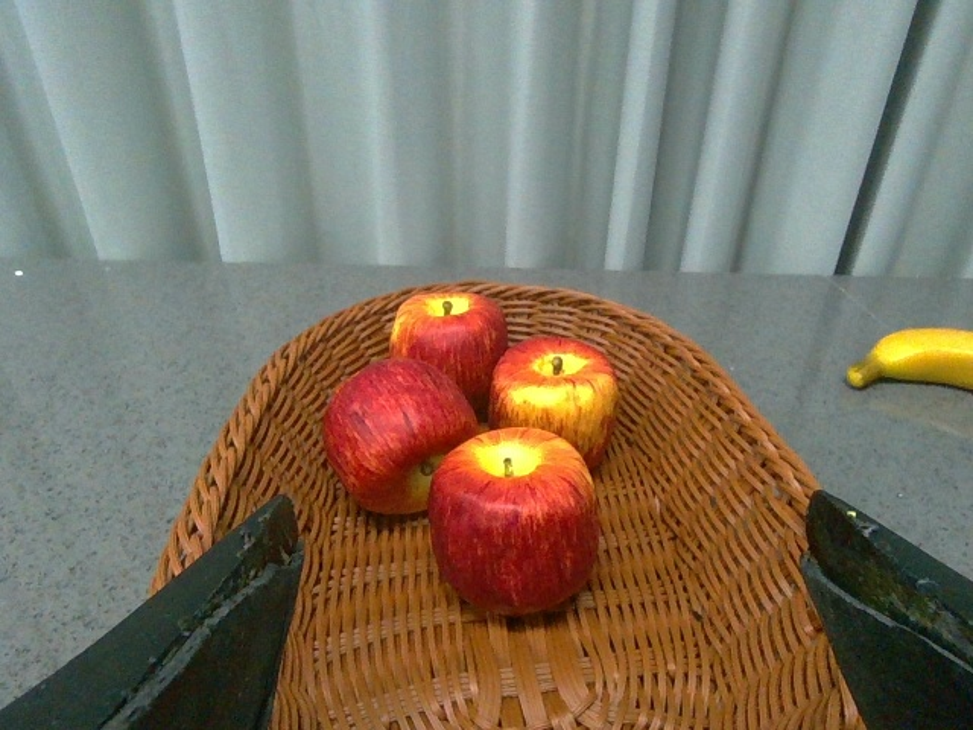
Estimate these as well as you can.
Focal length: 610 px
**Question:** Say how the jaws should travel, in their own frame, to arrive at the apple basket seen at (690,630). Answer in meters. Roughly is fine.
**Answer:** right by 0.07 m, down by 0.14 m, forward by 0.08 m

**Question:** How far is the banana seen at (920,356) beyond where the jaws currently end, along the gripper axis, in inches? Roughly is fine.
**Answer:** ~12 in

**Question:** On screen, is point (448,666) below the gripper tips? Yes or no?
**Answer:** yes

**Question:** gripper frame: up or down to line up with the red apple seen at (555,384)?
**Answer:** down

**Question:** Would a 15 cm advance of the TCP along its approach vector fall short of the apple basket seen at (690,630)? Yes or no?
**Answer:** no

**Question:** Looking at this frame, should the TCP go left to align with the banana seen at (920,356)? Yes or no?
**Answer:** no

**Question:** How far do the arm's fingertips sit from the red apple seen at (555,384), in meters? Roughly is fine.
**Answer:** ~0.19 m

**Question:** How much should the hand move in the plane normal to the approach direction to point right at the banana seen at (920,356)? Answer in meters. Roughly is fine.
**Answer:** right by 0.30 m, down by 0.13 m

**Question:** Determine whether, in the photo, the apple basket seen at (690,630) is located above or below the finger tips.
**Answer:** below

